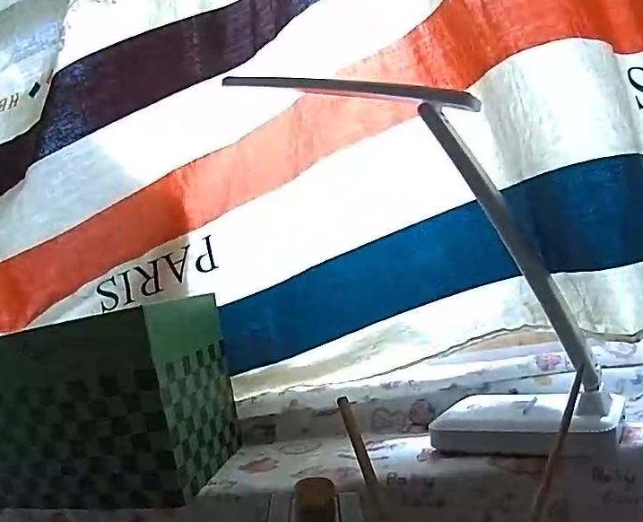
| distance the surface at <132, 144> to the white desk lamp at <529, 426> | 37.4 cm |
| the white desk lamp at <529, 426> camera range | 31.7 cm |
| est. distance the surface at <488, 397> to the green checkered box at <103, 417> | 27.8 cm |
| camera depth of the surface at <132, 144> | 44.1 cm |
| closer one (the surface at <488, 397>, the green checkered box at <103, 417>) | the green checkered box at <103, 417> |
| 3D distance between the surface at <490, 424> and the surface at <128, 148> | 35.5 cm |
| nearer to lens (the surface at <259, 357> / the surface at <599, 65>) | the surface at <599, 65> |
